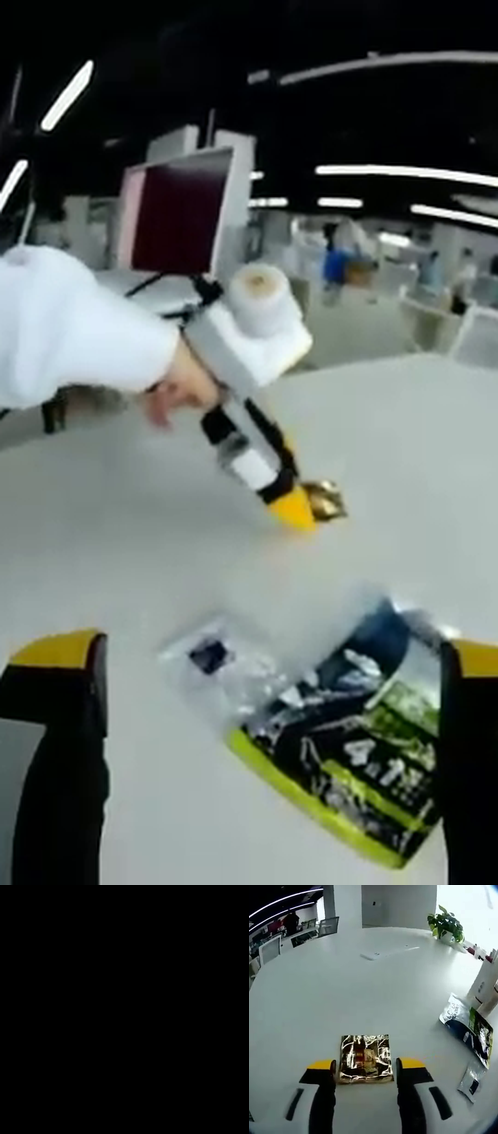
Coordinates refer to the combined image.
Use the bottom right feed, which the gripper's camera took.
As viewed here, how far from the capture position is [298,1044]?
0.417ft

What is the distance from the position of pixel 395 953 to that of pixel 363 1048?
32.7 cm

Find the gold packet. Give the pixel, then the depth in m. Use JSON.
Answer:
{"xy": [365, 1059], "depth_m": 0.121}

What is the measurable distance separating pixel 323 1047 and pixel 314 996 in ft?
0.362

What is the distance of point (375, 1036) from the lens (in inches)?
5.60

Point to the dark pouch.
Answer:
(467, 1029)

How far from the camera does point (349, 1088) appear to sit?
0.099m

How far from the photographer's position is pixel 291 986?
21.6 cm

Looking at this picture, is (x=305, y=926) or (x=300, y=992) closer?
(x=300, y=992)

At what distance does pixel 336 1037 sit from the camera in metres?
0.141

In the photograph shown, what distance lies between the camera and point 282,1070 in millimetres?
96

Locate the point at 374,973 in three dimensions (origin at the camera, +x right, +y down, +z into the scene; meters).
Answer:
(0.004, -0.083, 0.242)

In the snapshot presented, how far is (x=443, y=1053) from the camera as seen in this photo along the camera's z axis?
0.410 feet

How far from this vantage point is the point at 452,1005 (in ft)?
0.597

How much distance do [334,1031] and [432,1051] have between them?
0.465 feet

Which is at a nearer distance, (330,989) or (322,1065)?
(322,1065)

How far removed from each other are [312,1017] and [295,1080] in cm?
10.6

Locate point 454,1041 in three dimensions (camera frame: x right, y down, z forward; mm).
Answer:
(132, 51, 136)

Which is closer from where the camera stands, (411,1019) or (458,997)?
(411,1019)
